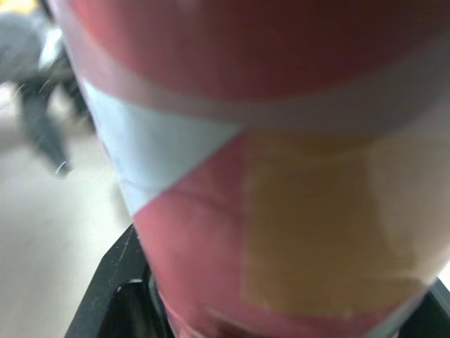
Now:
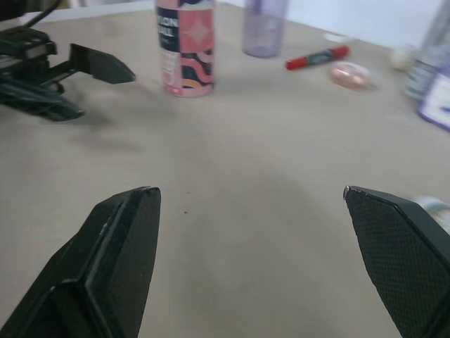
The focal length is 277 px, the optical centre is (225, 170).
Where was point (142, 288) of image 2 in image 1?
on the gripper
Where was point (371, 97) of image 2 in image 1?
out of view
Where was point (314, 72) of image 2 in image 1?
out of view
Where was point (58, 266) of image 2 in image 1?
on the gripper
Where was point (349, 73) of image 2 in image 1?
out of view
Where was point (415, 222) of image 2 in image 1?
on the gripper
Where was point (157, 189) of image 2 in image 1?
on the gripper
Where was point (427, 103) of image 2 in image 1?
out of view
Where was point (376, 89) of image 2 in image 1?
out of view
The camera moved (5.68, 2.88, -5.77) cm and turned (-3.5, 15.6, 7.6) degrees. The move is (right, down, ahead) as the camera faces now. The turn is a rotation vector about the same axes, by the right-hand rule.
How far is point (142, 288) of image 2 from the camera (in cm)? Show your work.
In image 1: it moves with the camera, so can't triangulate
Estimated depth ≈ 7.5 cm
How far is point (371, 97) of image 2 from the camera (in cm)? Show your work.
In image 1: out of view, so can't triangulate
Estimated depth ≈ 35.3 cm
